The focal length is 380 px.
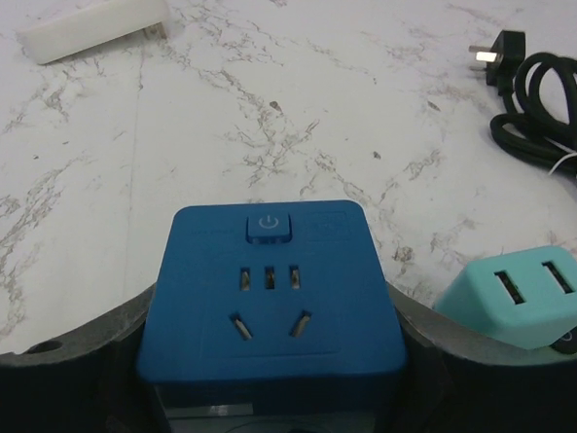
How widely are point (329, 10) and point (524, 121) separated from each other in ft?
0.808

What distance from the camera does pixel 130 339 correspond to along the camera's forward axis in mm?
81

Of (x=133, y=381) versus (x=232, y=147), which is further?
(x=232, y=147)

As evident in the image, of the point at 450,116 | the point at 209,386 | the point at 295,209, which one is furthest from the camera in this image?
the point at 450,116

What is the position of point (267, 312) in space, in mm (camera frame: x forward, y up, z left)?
(90, -23, 5)

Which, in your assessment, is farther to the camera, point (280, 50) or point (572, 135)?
point (280, 50)

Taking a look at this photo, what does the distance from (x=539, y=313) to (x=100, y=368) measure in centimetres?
12.7

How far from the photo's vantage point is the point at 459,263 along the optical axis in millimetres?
221

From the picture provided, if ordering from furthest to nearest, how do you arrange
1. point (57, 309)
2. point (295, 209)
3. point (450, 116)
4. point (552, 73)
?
1. point (552, 73)
2. point (450, 116)
3. point (57, 309)
4. point (295, 209)

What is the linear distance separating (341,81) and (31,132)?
0.257 metres

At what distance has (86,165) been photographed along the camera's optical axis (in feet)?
0.881

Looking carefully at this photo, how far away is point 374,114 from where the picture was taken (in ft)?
1.004

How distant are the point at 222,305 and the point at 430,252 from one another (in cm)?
16.6

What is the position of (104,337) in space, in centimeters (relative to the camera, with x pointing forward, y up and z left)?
(8.1, -2.6, 4.0)

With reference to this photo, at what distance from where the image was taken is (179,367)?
3.10 inches

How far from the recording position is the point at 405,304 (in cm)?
10.3

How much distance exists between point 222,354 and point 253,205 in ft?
0.164

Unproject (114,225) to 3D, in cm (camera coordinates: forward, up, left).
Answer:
(23.6, -0.6, 11.0)

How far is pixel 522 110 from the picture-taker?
0.990ft

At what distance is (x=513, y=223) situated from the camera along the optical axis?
239mm

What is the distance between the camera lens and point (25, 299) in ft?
0.669

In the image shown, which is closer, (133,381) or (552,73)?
(133,381)

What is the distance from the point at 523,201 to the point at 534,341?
0.144 meters
